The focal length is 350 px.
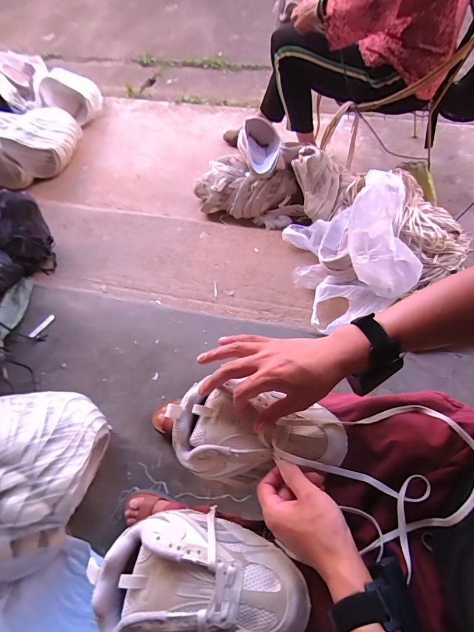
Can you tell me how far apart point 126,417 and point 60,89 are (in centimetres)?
146.6

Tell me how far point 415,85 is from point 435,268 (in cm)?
45.5

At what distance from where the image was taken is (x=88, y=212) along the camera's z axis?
143.2cm

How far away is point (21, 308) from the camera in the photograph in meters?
1.221

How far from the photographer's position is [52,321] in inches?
46.81

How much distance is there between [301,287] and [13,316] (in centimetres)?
88.6

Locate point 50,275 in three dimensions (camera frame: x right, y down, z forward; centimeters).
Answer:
(-60.8, -12.2, 130.1)

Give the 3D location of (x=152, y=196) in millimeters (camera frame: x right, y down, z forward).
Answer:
(-318, -464, 1514)

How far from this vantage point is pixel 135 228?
1.356 metres

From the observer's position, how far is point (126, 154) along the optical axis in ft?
5.449

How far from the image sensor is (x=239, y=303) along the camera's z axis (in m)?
1.114

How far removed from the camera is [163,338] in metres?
1.091

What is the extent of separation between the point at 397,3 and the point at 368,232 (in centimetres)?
47.2

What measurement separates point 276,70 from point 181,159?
575 mm

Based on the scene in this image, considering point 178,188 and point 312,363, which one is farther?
point 178,188

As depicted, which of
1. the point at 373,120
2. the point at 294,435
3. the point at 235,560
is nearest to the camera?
the point at 235,560

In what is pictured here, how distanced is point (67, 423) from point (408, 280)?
912 mm

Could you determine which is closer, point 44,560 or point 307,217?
point 44,560

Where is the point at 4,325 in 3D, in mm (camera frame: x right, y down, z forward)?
(-663, 43, 1142)

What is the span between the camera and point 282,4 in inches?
42.47

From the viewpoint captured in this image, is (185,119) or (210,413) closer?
(210,413)

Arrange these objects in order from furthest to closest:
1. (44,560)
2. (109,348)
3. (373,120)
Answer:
1. (373,120)
2. (109,348)
3. (44,560)

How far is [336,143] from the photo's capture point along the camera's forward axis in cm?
146.2
